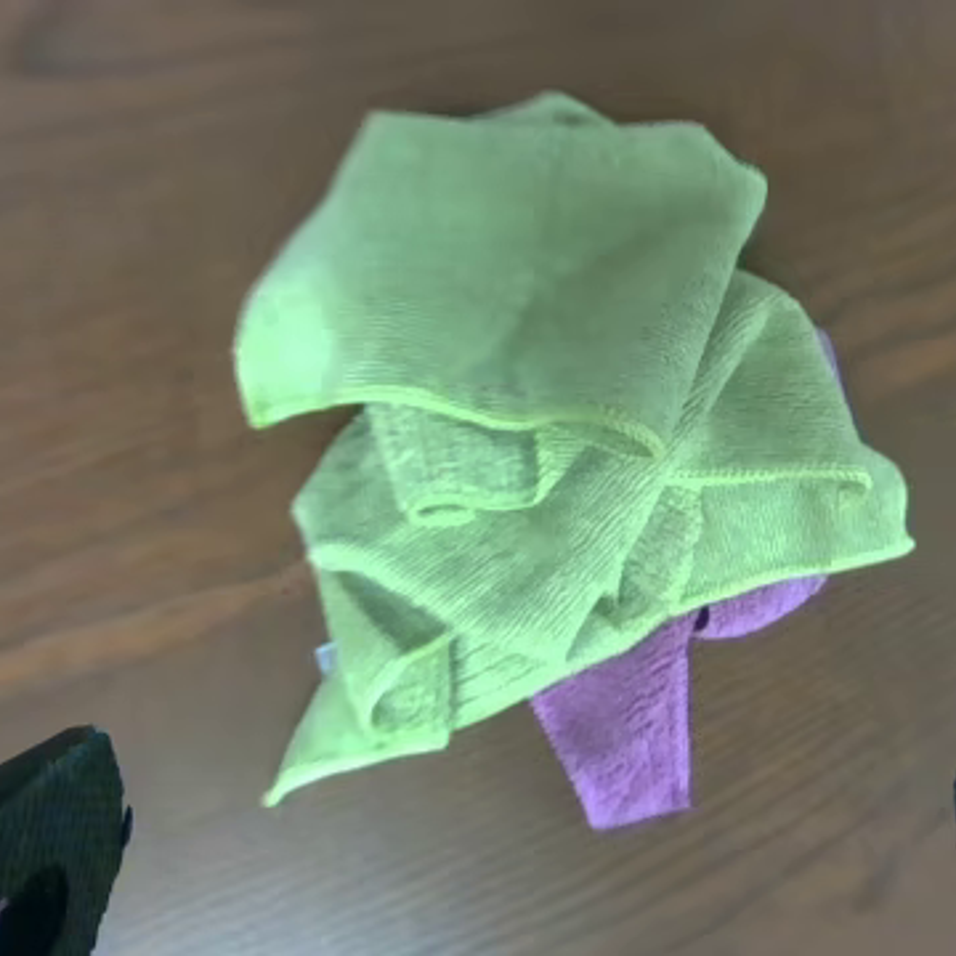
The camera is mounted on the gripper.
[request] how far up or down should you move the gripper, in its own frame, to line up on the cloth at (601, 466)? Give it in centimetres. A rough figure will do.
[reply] Down 4 cm
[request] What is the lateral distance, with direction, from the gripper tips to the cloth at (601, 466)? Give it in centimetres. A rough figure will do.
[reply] Right 2 cm
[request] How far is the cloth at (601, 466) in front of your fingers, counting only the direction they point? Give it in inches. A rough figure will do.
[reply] Approximately 7 in
